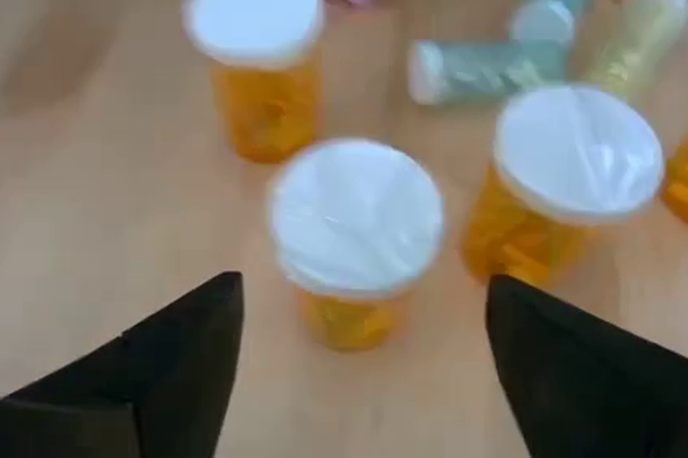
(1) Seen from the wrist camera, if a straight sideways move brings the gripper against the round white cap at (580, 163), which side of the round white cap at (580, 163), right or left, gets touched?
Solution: left
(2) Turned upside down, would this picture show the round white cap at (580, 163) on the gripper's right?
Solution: no
